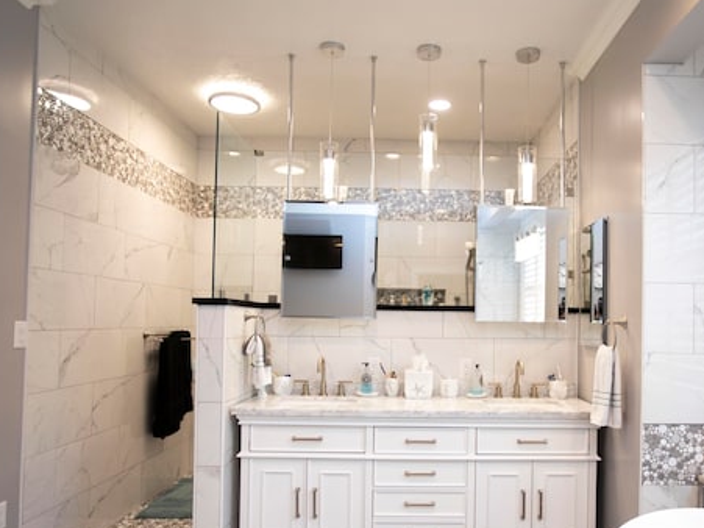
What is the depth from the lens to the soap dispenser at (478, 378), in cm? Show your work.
Opposite edges: (480, 364), (475, 397)
Real size across the line of sight ≈ 19.8 cm
Size in pixels = sqrt((480 - 475)^2 + (397 - 364)^2) = 33 px
Focal length ≈ 500 px
Distance from the camera = focal length * real size / size in pixels = 500 * 19.8 / 33 = 300.0 cm
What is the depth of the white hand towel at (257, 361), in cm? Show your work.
Opposite edges: (251, 335), (265, 396)
Real size across the line of sight ≈ 32.8 cm
Size in pixels = sqrt((265 - 251)^2 + (396 - 335)^2) = 63 px
Distance from the camera = focal length * real size / size in pixels = 500 * 32.8 / 63 = 260.3 cm
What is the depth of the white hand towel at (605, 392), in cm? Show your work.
Opposite edges: (605, 345), (605, 427)
Real size across the line of sight ≈ 37.7 cm
Size in pixels = 427 - 345 = 82 px
Distance from the camera = focal length * real size / size in pixels = 500 * 37.7 / 82 = 229.9 cm
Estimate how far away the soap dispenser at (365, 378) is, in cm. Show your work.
Opposite edges: (366, 361), (366, 395)
Real size across the line of sight ≈ 19.4 cm
Size in pixels = 395 - 361 = 34 px
Distance from the camera = focal length * real size / size in pixels = 500 * 19.4 / 34 = 285.3 cm
